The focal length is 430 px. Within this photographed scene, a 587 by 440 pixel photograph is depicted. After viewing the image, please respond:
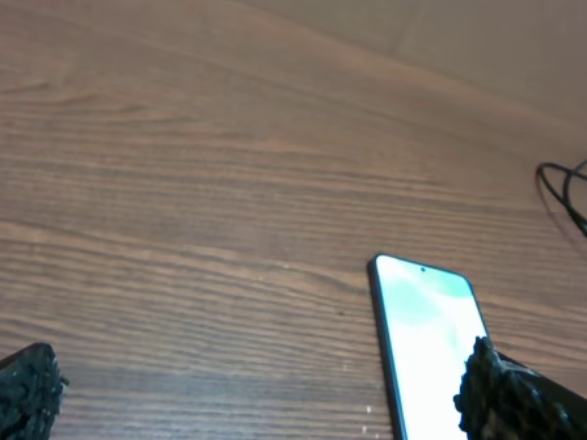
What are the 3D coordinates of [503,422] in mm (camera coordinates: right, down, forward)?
(41, 40, 86)

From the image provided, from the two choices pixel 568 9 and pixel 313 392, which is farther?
pixel 568 9

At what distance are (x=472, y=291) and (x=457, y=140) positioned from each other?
0.23m

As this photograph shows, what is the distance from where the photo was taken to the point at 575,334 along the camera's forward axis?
1.062 ft

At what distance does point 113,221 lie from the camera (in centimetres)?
22.6

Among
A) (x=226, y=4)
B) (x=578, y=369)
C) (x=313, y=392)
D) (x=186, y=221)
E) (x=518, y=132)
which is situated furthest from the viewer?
(x=518, y=132)

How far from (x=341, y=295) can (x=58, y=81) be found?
238mm

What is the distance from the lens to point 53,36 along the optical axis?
31.4 cm

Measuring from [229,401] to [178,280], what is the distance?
0.07m

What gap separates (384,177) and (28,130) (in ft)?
0.86

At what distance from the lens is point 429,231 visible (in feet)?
1.10

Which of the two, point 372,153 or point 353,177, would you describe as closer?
point 353,177

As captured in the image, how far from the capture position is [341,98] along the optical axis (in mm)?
429

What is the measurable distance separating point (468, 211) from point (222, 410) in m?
0.28

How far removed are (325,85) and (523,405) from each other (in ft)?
1.30

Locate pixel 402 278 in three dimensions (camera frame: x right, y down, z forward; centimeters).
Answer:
(6.9, 3.7, 27.7)

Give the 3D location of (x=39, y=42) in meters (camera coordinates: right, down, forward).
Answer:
(-0.188, -0.132, 0.303)

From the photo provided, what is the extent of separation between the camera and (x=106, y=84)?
0.30 m

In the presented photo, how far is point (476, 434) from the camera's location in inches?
3.79

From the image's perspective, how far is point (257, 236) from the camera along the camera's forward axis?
10.30 inches

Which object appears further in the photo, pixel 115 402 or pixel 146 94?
pixel 146 94

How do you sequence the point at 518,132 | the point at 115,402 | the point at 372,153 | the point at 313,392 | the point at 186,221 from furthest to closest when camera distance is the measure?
the point at 518,132 > the point at 372,153 > the point at 186,221 > the point at 313,392 > the point at 115,402

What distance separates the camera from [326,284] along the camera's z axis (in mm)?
258
